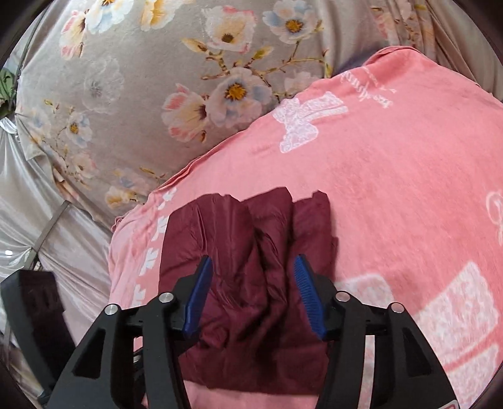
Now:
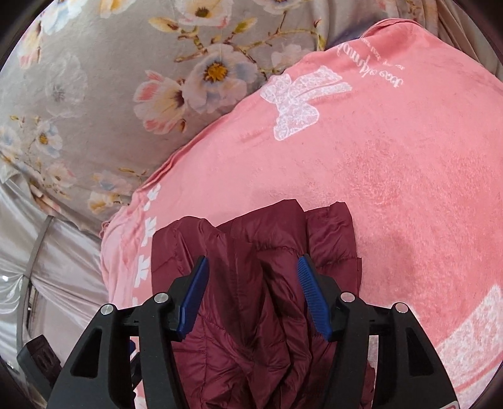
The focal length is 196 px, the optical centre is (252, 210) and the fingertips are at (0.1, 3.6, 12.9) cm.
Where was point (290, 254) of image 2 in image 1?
[276, 221]
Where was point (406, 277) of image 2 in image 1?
[376, 253]
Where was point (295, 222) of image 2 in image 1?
[283, 202]
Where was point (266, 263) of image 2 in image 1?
[258, 228]
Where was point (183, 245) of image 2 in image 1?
[198, 215]
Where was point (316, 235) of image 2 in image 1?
[299, 213]
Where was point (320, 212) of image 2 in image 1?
[305, 199]
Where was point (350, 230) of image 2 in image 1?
[326, 211]
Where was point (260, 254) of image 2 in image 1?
[255, 222]
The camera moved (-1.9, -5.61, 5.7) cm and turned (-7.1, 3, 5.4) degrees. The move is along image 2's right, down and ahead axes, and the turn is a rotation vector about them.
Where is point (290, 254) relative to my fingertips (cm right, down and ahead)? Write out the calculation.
In image 1: (276, 221)
Lens distortion: small
With the camera's turn undone = (276, 221) rotated by (7.1, -3, -5.4) degrees = (265, 195)
Disparity in y = 195 - 254 = -59 px
Pixels from centre = 195 - 210 = -15 px
Depth = (focal length × move down - pixels from centre × move ahead) / disparity = (196 × (-5.61) - (-15) × 5.7) / (-59) = (-1099.56 - (-85.5)) / (-59) = -1014.06 / (-59) = 17.2 cm
Right of the camera = (x - centre x) × depth / focal length = (290 - 252) × 17.2 / 196 = 3.3 cm
Down from the camera = (y - centre y) × depth / focal length = (254 - 210) × 17.2 / 196 = 3.9 cm
Offset = (right, down, depth) - fingertips = (3.3, 3.9, 17.2) - (0.1, 3.6, 12.9) = (3.2, 0.3, 4.3) cm
Is that point where the fingertips would close? no
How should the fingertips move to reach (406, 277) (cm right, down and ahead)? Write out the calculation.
In image 1: (376, 253)
Lens distortion: too large to triangulate
Estimated depth ≈ 14.5 cm
Right of the camera ≈ 15.7 cm
Down from the camera ≈ 6.8 cm
Offset = (right, down, depth) - fingertips = (15.7, 6.8, 14.5) - (0.1, 3.6, 12.9) = (15.6, 3.2, 1.6) cm
Is that point where the fingertips would close? no
